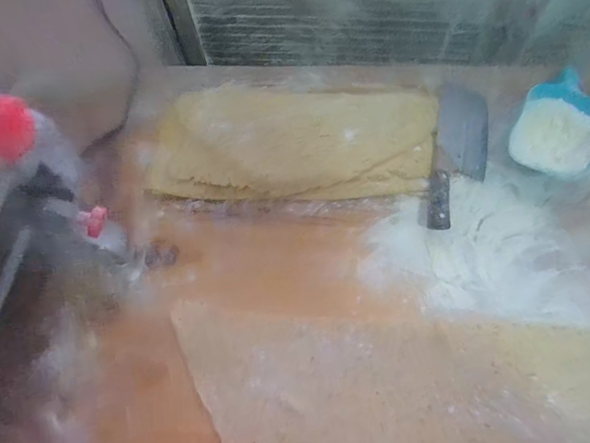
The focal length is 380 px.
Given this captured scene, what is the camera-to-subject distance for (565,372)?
1.506 feet

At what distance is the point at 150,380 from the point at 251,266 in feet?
0.636

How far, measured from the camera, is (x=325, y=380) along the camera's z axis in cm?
46.9

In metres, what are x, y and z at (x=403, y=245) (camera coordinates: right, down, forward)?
(0.155, 0.034, 0.535)

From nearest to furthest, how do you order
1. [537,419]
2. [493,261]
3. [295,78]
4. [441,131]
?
[537,419] < [493,261] < [441,131] < [295,78]

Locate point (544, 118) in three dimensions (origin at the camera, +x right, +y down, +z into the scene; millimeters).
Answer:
(389, -160, 585)

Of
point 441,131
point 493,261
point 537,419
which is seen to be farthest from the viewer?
point 441,131

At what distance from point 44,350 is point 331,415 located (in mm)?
389

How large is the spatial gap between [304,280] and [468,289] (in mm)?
221

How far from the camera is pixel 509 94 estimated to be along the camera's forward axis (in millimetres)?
630

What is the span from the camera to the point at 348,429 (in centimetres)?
44.7

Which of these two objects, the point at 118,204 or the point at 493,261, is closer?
the point at 493,261

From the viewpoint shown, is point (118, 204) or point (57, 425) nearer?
point (57, 425)

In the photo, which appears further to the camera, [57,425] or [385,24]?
[385,24]

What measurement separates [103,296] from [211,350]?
178 mm

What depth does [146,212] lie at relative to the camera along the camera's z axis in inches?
23.21

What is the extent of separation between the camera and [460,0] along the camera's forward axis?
0.694 metres

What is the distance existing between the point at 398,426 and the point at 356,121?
425mm

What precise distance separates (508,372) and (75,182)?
1.819 ft

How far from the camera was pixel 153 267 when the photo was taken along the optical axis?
55.0 centimetres

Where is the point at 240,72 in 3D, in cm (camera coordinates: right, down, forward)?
(-10.4, -28.6, 72.2)

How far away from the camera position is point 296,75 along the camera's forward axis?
69.7 cm

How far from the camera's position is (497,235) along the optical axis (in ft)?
1.757
